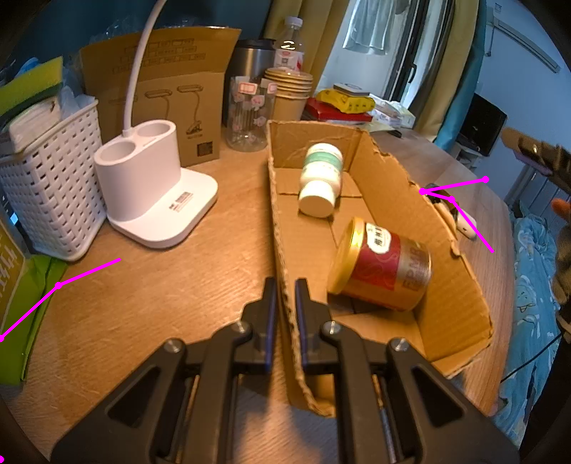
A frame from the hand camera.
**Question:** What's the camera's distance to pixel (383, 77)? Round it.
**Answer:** Approximately 52 inches.

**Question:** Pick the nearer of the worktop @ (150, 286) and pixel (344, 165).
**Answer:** It looks like the worktop @ (150, 286) is nearer.

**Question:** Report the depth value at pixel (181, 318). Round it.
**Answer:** It's about 5 inches away.

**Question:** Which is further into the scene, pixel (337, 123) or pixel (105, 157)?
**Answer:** Looks like pixel (337, 123).

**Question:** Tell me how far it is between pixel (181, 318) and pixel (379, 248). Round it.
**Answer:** Straight line: 5 inches.

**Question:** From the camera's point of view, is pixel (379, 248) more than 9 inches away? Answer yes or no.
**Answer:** No.

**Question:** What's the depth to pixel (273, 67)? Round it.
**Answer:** About 12 inches from the camera.

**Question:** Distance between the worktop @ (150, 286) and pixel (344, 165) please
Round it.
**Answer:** Approximately 10 inches.

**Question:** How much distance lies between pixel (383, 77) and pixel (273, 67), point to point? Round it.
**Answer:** Approximately 64 inches.

